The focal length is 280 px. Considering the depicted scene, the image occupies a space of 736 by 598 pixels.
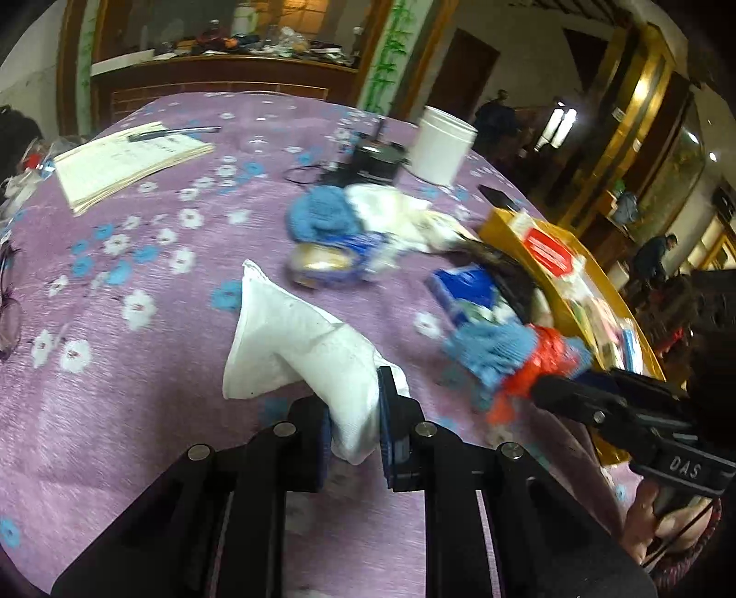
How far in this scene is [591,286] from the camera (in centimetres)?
34.5

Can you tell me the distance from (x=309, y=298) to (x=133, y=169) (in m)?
0.266

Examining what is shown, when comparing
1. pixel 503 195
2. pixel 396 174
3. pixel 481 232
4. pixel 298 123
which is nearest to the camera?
pixel 396 174

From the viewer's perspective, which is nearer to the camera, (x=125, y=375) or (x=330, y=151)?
(x=125, y=375)

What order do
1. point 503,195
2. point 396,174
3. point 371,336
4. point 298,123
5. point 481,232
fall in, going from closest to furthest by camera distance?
point 371,336, point 396,174, point 481,232, point 298,123, point 503,195

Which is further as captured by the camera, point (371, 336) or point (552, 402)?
point (371, 336)

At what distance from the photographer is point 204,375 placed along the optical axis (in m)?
0.133

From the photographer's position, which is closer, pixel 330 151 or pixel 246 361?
pixel 246 361

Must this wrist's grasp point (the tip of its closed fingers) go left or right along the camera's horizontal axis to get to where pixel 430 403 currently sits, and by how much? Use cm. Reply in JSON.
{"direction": "right", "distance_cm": 4.7}

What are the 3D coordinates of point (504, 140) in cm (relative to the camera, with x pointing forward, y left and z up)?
(264.5, -181.1, 192.6)

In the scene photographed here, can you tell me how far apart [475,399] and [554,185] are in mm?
2372

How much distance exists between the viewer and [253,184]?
0.256m

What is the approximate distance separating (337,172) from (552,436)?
1.024 ft

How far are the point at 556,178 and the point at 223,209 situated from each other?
2426 mm

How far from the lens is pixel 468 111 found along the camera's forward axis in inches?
152.01

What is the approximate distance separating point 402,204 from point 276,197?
118 mm

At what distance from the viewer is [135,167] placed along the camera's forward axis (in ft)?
0.732

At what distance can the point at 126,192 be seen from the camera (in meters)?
0.202

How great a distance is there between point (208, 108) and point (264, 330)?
53.2 centimetres

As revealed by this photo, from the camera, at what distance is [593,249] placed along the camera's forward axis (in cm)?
198.5

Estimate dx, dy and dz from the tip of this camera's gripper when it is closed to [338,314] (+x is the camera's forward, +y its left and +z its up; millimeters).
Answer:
(55, 9, 27)

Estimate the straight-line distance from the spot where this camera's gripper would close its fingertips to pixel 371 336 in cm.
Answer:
5.4

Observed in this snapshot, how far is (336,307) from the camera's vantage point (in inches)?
7.43

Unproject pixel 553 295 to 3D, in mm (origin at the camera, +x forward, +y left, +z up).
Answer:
(221, -190, 6)

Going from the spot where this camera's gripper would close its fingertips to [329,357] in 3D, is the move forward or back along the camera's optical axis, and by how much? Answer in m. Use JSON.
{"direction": "back", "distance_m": 0.034}

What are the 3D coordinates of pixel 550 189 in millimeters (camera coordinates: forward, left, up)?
(1744, -1585, 906)

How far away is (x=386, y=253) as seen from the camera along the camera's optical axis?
0.640ft
